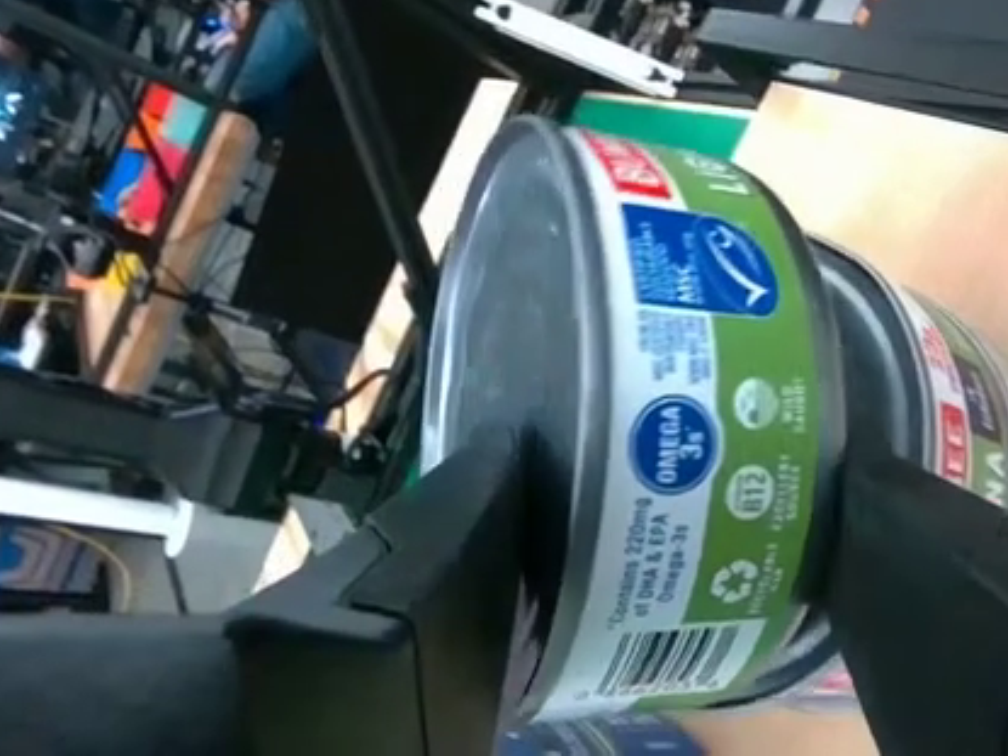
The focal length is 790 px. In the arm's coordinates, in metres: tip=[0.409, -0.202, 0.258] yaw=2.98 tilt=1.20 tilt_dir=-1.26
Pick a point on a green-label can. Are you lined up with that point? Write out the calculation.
Green-label can: at (640, 429)
Going straight down, the gripper lands at: (661, 464)
Offset right in the picture ≈ 0.016 m, ignoring height (the point only appears left of the landing spot because of the viewpoint)
Offset up in the picture ≈ -0.009 m, ignoring height (the point only appears above the landing spot because of the viewpoint)
Picture right, in the arm's axes = (cos(yaw), sin(yaw)) = (cos(2.98), sin(2.98)) = (-0.987, 0.161)
Picture up, in the arm's axes = (-sin(yaw), cos(yaw)) = (-0.161, -0.987)
Move = offset right × picture right + offset up × picture up = 0.016 × (-0.987, 0.161) + (-0.009) × (-0.161, -0.987) = (-0.014, 0.011) m
New position = tip + move = (0.409, -0.202) + (-0.014, 0.011) = (0.395, -0.191) m
Length of the move = √((-0.014)² + 0.011²) = 0.018 m
Lined up (within 0.02 m)? 0.018 < 0.02, so yes
